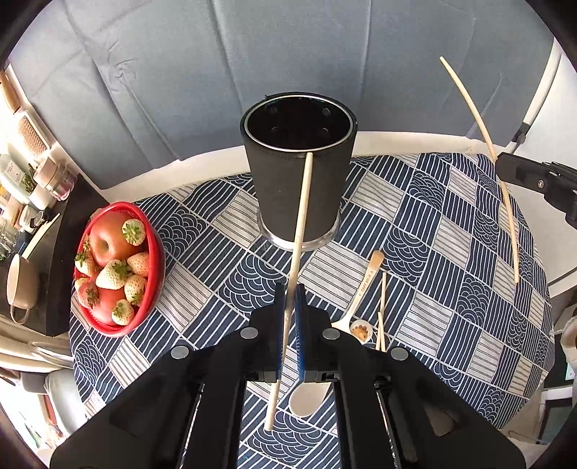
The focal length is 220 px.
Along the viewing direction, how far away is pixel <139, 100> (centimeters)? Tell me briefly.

Pixel <139, 100> appears at a camera distance of 24.0 cm.

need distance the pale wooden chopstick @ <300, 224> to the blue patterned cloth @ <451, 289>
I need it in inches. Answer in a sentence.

The pale wooden chopstick @ <300, 224> and the blue patterned cloth @ <451, 289> sit about 10.7 in from each other.

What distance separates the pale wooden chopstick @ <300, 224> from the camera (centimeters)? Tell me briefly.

The pale wooden chopstick @ <300, 224> sits 14.2 cm from the camera.

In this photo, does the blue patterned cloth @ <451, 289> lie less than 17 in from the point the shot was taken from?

yes

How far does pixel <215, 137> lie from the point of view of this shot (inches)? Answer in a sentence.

Relative to the camera, pixel <215, 137> sits at a depth of 13.9 in.

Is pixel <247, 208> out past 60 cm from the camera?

no

